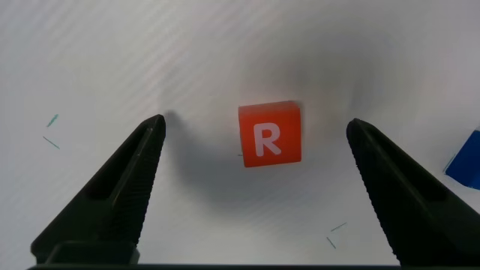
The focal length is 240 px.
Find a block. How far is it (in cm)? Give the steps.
Position in the image: (271, 120)
Endpoints: (240, 137), (301, 130)
Size in the image = √((301 - 240)² + (137 - 130)²) = 61 px
Real size ≈ 2.9 cm
Distance from the camera = focal length × real size / size in the image = 240 × 2.9 / 61 = 11.4 cm
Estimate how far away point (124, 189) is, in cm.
7.9
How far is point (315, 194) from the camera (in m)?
0.149
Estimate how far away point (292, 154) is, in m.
0.121
